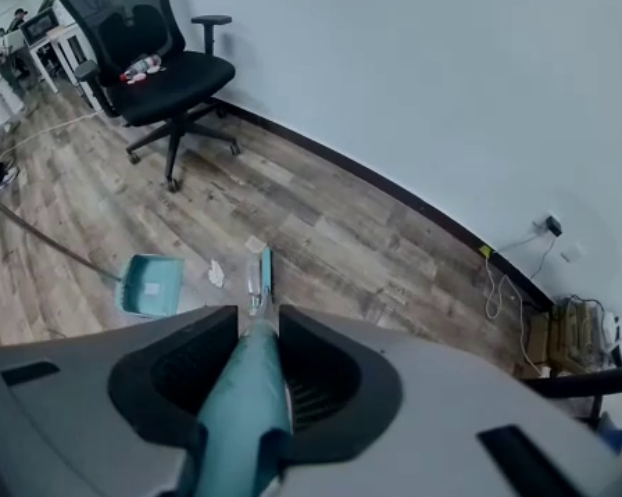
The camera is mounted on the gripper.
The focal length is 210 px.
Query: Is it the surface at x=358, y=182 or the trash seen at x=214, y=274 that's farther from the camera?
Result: surface at x=358, y=182
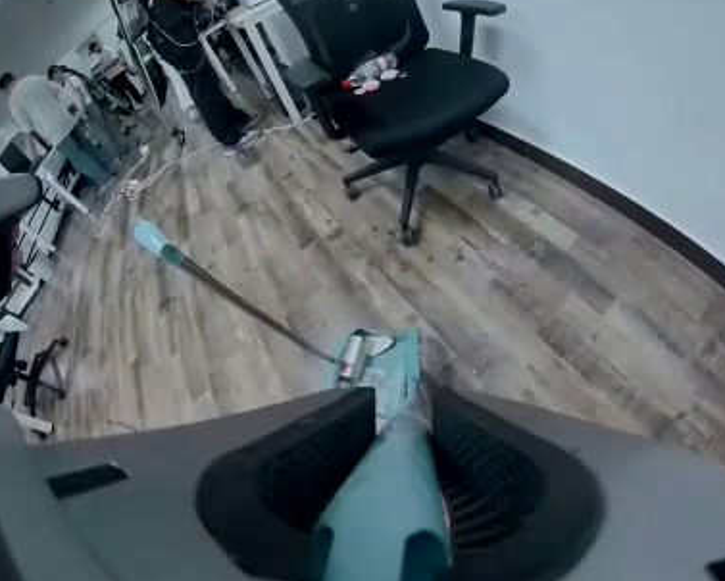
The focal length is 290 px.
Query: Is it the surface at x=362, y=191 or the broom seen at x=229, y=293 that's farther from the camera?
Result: surface at x=362, y=191
